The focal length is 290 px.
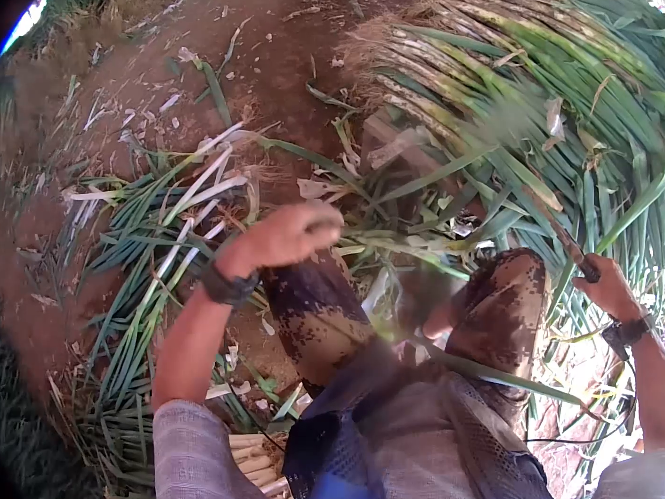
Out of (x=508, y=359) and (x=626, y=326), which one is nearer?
(x=626, y=326)

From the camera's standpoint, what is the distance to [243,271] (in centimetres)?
33.1

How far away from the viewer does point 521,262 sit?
1.277 feet

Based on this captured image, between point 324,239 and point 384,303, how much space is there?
51.4 cm

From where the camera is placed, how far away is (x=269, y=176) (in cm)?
92.2

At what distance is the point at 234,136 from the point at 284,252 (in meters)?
0.765

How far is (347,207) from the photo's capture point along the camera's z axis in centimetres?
92.1

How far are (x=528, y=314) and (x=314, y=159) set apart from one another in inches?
30.60

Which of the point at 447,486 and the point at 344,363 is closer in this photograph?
the point at 447,486

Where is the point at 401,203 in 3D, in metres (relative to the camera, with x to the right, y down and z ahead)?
(0.226, -0.154, 0.932)

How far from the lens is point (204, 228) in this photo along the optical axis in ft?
2.864

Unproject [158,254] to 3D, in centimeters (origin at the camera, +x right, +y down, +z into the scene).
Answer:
(-60.2, 1.2, 85.9)

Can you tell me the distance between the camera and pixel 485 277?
0.439 m

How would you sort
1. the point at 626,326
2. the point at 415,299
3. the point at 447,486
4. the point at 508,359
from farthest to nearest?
the point at 415,299, the point at 508,359, the point at 626,326, the point at 447,486

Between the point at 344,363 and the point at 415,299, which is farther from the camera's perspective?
the point at 415,299

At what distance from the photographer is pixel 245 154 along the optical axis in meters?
0.925

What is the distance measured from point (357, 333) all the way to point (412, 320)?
45.7cm

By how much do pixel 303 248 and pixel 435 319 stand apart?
61.8cm

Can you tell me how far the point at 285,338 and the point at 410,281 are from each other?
1.799 feet

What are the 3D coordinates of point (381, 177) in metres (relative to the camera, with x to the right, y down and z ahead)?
(0.151, -0.228, 0.884)

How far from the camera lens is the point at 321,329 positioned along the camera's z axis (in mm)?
390

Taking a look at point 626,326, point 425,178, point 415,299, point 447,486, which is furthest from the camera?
point 415,299

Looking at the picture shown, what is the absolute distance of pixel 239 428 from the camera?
0.726 m
